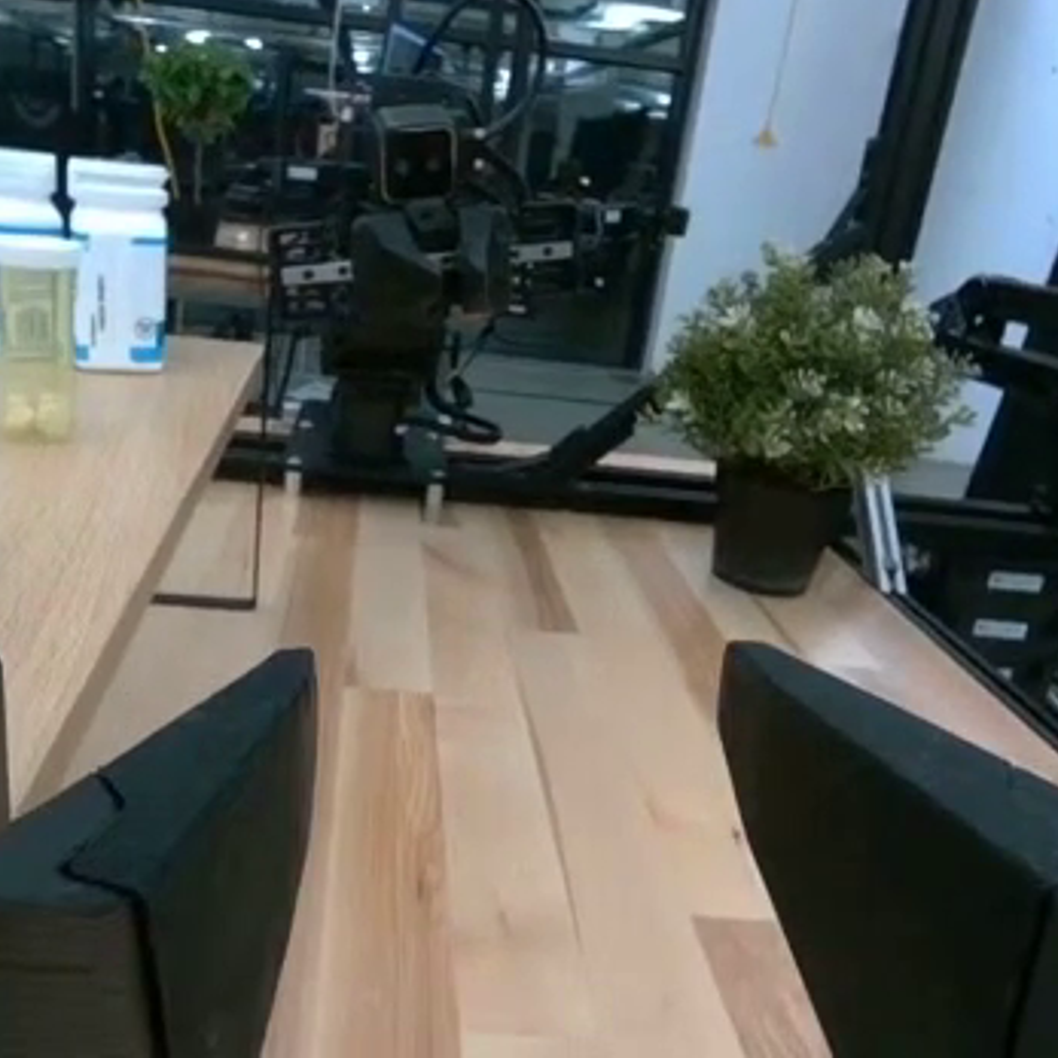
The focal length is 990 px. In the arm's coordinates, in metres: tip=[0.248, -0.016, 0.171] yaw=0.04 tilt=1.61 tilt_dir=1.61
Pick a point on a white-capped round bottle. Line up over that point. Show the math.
White-capped round bottle: at (7, 178)
Going straight down, the gripper lands: below the picture
Offset right in the picture ≈ -0.187 m
Offset up in the picture ≈ 0.324 m
Picture right, in the arm's axes = (cos(yaw), sin(yaw)) = (cos(0.04), sin(0.04)) = (0.999, 0.040)
Picture up, in the arm's axes = (-sin(yaw), cos(yaw)) = (-0.040, 0.999)
Move = offset right * picture right + offset up * picture up = -0.187 * (0.999, 0.040) + 0.324 * (-0.040, 0.999) = (-0.200, 0.316) m
New position = tip + move = (0.248, -0.016) + (-0.200, 0.316) = (0.048, 0.300) m
Length of the move = sqrt((-0.200)^2 + 0.316^2) = 0.374 m
Lined up already (within 0.02 m)? 0.374 >= 0.02, so no
